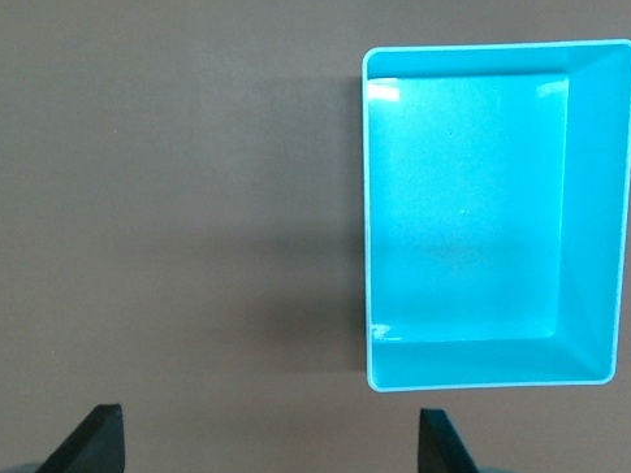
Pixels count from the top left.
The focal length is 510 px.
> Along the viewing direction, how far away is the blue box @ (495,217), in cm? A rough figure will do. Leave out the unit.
56
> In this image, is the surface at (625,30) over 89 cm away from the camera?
no
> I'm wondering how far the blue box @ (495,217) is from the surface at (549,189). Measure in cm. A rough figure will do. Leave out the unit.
7
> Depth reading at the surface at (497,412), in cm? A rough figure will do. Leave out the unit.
59
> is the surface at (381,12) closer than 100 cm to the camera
yes
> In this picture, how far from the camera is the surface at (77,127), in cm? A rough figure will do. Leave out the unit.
54
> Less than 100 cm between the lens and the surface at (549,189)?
yes
